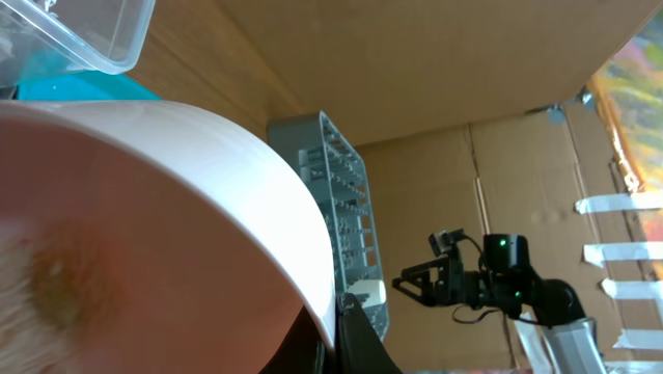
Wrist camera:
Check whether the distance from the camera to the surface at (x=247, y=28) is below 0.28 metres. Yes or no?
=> No
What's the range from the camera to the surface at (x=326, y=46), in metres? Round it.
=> ~0.65 metres
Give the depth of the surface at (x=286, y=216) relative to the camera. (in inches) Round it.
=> ~3 inches
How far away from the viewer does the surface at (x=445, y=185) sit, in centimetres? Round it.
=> ~111 centimetres
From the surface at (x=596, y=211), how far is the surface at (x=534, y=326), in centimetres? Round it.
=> ~65 centimetres
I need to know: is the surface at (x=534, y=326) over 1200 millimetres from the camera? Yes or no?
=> No
